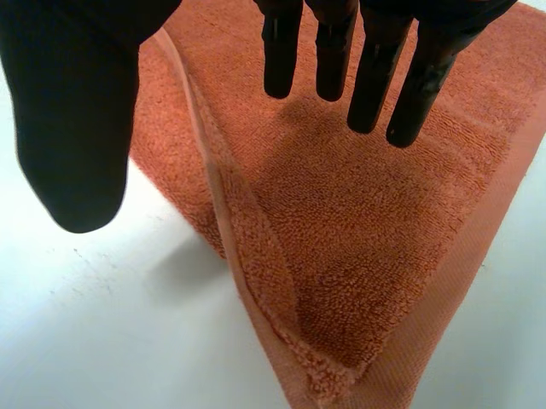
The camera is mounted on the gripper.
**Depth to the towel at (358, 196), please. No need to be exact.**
0.19 meters

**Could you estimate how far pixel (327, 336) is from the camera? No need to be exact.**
0.15 meters

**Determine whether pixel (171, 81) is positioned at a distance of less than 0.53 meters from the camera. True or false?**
true

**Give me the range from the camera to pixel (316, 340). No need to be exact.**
0.15 meters

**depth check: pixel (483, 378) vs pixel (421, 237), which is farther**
pixel (421, 237)

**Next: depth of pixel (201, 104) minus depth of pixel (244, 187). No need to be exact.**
0.03 meters

